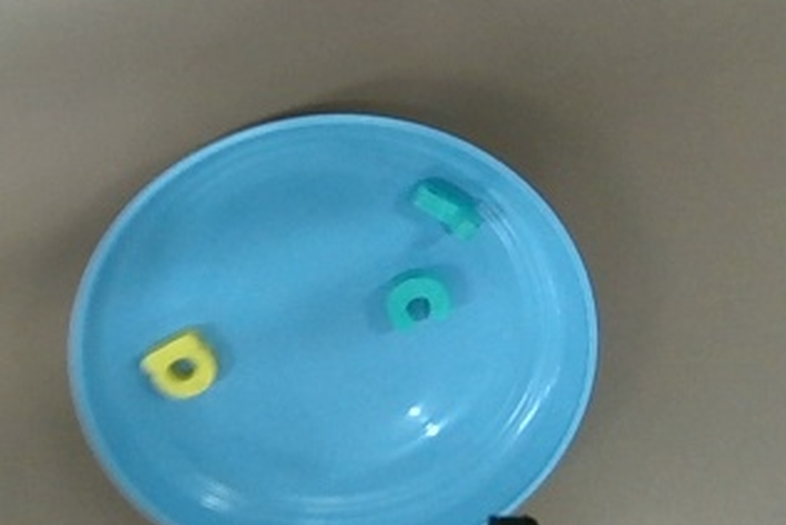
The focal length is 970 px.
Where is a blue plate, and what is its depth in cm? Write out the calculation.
Pixel: (354, 441)
Endpoints: (70, 345), (595, 345)
Span in pixels = 595 − 70 = 525 px
Actual span ≈ 19.8 cm
Depth = focal length × actual span ÷ span in pixels = 970 × 19.8 ÷ 525 = 36.6 cm
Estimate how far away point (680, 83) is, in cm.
35.6
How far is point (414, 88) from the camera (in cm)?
35.4
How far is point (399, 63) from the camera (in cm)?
35.1
